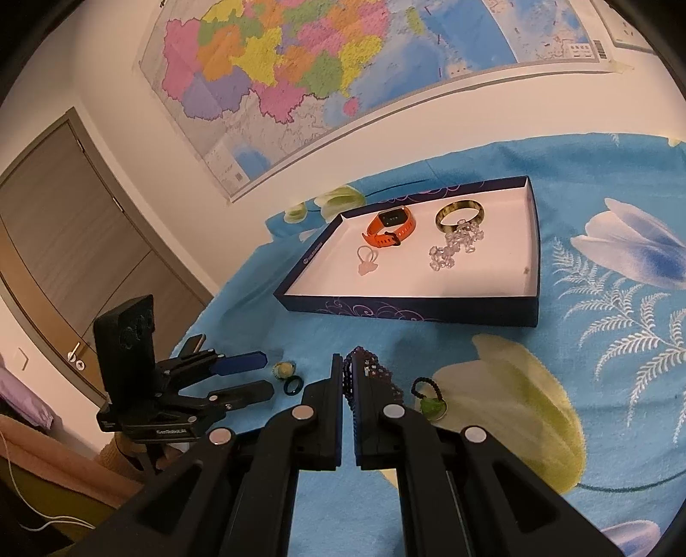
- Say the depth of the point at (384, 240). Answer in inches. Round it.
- 13 inches
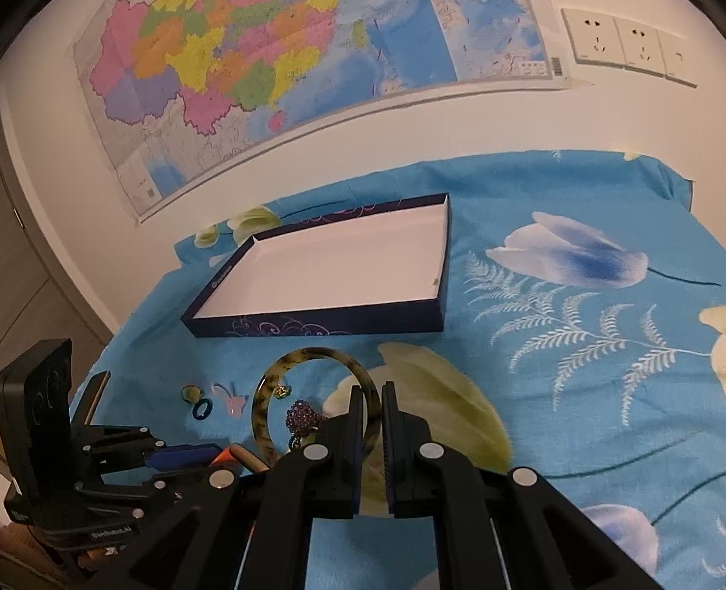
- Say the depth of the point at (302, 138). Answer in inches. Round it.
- 17 inches
